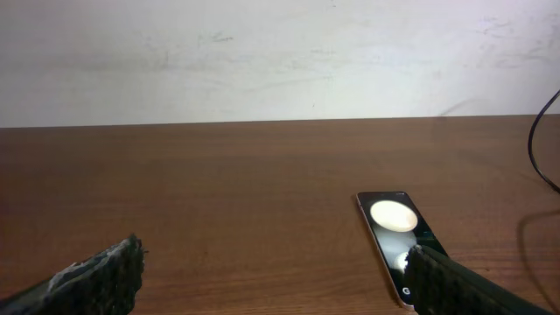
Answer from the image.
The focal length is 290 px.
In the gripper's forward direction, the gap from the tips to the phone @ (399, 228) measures 8 in.
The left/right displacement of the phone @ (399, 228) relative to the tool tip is 6 in to the right.
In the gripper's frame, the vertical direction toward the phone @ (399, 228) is down.
